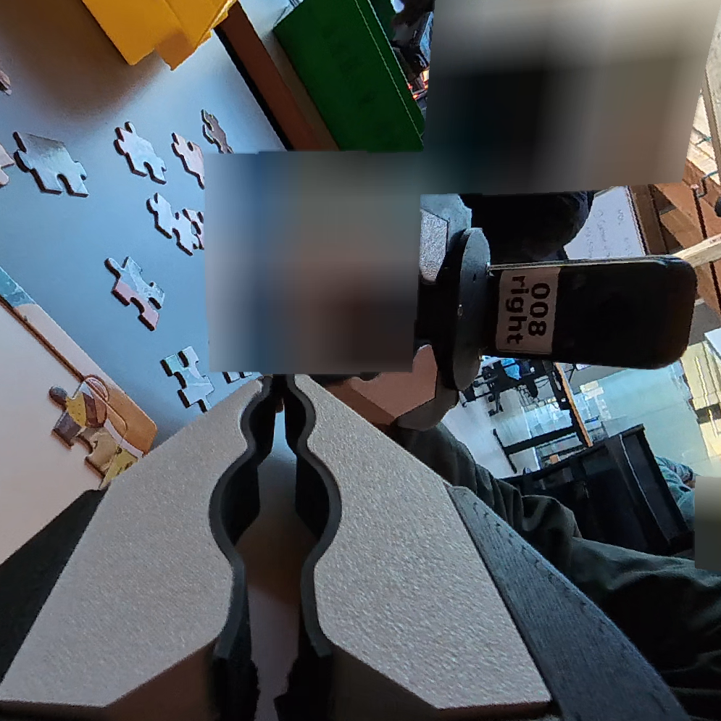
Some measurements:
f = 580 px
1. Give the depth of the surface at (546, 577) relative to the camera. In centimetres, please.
~8.1 cm
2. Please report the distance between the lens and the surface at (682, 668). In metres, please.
~0.395 m
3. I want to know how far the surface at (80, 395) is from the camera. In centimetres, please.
~24.8 cm
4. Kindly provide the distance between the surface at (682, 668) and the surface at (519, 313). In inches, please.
~11.2 in
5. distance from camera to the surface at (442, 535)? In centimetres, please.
~8.6 cm
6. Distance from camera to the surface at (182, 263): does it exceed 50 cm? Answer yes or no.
No
